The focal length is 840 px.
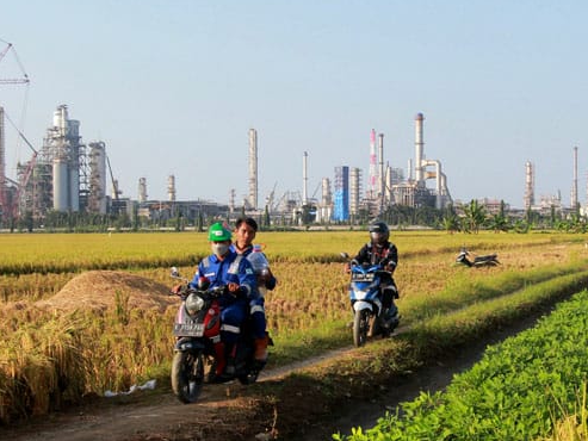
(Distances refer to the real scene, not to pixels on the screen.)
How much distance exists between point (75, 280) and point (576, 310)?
427 inches

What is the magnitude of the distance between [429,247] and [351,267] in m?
35.9

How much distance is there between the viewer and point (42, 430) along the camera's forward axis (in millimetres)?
7602

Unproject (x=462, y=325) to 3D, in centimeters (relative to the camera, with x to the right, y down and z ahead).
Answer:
(299, 187, 1456)

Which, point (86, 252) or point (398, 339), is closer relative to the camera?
point (398, 339)

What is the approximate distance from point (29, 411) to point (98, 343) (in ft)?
8.98

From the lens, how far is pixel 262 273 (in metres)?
9.28

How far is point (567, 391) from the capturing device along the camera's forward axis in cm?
632

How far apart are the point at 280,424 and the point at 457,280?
55.9ft

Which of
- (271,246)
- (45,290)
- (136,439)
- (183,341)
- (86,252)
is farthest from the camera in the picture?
(271,246)

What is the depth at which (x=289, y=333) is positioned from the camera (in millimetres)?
13983

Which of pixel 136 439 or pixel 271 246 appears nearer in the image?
pixel 136 439

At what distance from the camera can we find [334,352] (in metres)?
12.3

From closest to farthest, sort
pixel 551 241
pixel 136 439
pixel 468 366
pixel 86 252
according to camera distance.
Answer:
pixel 136 439 → pixel 468 366 → pixel 86 252 → pixel 551 241

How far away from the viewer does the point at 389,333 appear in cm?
1325

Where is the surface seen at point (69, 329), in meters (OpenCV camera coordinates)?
(-2.40, 1.19, 9.15)

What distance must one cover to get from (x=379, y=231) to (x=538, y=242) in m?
48.6

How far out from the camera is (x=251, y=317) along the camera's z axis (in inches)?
360

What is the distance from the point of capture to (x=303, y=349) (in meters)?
12.3

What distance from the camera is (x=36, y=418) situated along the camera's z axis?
26.6 ft

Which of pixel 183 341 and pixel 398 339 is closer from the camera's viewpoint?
pixel 183 341

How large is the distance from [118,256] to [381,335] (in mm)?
23300

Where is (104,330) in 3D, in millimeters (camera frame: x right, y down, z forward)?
(-3152, 1858, 14162)
